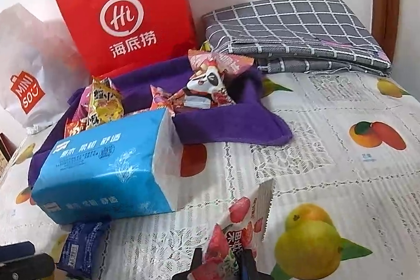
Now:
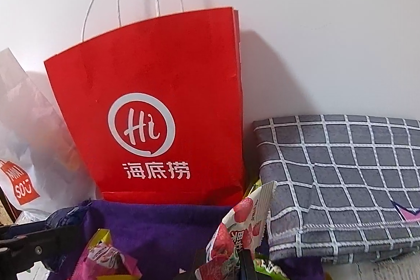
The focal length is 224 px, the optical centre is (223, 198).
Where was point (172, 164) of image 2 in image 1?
[144, 35]
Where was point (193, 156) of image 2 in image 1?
[157, 26]
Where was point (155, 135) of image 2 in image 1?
[131, 18]
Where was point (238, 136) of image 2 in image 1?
[183, 7]
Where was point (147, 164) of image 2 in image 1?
[127, 41]
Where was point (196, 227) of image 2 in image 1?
[164, 77]
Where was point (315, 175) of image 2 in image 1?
[246, 28]
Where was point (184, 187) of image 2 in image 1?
[153, 52]
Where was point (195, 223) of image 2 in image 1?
[163, 75]
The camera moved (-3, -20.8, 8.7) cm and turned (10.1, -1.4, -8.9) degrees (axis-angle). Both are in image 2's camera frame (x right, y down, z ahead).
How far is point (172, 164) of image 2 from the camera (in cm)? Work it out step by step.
In image 1: (144, 35)
Lens distortion: too large to triangulate
Depth by eye ≈ 26.5 cm
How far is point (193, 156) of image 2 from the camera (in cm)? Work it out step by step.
In image 1: (157, 26)
Lens distortion: too large to triangulate
Depth by eye ≈ 25.4 cm
